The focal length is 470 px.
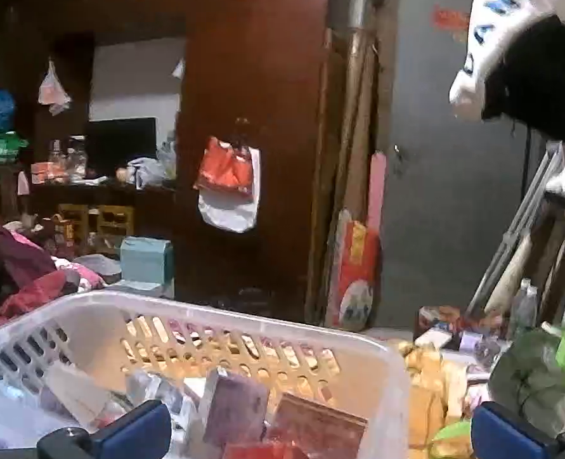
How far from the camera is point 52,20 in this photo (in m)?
2.72

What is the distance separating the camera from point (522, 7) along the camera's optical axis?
2.926ft

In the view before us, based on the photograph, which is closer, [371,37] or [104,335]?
[104,335]

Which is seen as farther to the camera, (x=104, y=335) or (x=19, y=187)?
(x=19, y=187)

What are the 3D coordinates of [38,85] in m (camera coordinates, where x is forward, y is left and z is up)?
(2.827, 1.659, 1.020)

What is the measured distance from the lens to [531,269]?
1.51 metres

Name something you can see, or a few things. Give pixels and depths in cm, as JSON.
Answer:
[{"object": "basket", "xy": [10, 346], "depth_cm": 30.6}, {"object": "purple box", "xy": [236, 409], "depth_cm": 27.5}]

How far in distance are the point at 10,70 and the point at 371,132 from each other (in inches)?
100.85

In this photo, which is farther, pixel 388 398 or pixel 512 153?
pixel 512 153

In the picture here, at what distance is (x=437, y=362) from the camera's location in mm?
1082

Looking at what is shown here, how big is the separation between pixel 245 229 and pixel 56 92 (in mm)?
1772

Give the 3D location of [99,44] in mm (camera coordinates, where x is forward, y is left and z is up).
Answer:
(3062, 1322, 1364)

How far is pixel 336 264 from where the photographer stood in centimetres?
254.0

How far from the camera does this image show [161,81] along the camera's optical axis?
9.973 ft

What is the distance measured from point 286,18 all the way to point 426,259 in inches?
59.23

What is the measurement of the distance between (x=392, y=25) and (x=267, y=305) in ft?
5.64

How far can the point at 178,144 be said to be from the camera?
8.384 ft

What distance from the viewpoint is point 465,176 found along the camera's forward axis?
2433 millimetres
